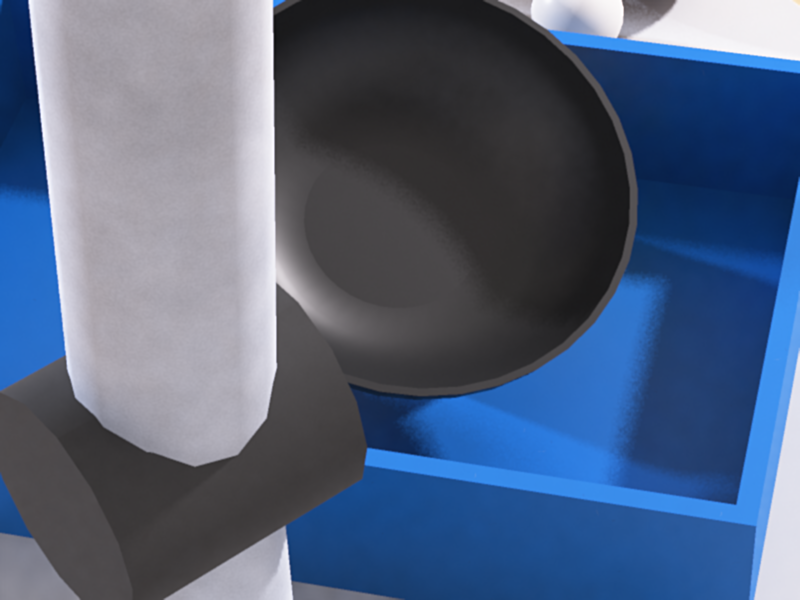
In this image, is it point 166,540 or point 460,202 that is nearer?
point 166,540

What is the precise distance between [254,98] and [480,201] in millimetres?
392

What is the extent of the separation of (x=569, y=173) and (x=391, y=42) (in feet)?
0.296

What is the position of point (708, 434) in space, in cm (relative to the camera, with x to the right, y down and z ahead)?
(12.5, 5.4, 106.7)

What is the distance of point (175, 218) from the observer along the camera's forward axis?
701 millimetres

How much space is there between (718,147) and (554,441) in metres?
0.169

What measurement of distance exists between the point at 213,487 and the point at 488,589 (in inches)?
9.30

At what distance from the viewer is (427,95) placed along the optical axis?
3.553ft

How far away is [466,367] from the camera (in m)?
1.029

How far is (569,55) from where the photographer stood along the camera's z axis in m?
1.058

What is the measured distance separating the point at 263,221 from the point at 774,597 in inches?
14.21

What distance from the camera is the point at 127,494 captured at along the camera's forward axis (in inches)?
30.48

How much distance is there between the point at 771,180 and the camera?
1159mm

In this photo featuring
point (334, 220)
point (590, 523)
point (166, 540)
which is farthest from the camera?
point (334, 220)

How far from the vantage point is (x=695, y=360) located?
1096mm

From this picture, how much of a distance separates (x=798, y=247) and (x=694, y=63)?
12.1 centimetres

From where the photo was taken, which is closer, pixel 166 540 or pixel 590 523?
pixel 166 540

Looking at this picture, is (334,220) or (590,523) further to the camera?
(334,220)

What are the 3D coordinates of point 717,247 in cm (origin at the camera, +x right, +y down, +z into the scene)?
(13.8, -2.3, 114.4)

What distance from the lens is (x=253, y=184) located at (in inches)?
28.06

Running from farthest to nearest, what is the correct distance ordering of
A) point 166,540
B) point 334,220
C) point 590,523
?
point 334,220 → point 590,523 → point 166,540

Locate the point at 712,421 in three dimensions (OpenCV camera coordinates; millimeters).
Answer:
(127, 49, 1072)

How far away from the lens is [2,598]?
3.355ft
